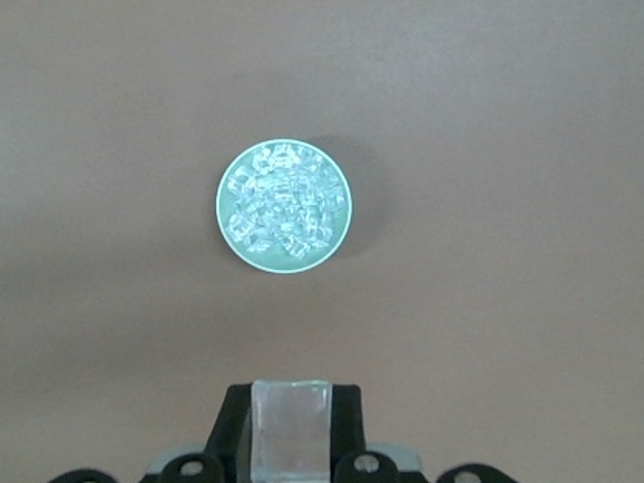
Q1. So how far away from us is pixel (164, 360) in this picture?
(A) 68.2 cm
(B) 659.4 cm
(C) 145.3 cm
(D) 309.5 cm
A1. (A) 68.2 cm

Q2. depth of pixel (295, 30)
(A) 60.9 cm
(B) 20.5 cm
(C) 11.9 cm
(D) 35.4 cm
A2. (A) 60.9 cm

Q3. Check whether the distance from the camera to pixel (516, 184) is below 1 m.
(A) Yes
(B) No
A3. (A) Yes

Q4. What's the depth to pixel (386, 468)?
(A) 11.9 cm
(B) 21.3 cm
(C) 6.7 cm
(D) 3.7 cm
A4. (A) 11.9 cm

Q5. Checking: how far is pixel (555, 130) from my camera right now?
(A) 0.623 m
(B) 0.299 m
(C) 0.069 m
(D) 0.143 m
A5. (A) 0.623 m

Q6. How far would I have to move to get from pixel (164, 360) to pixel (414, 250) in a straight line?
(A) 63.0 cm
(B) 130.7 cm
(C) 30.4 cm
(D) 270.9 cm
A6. (C) 30.4 cm

